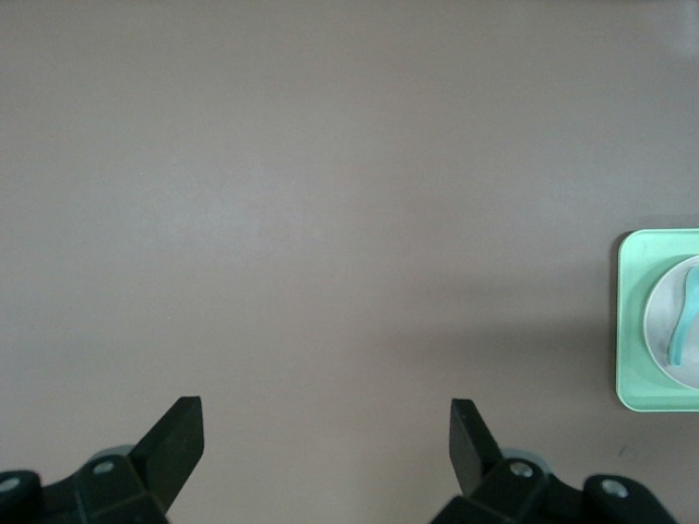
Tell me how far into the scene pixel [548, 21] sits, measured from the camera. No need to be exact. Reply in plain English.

Depth: 60 cm.

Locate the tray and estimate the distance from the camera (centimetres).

[635, 317], 61 cm

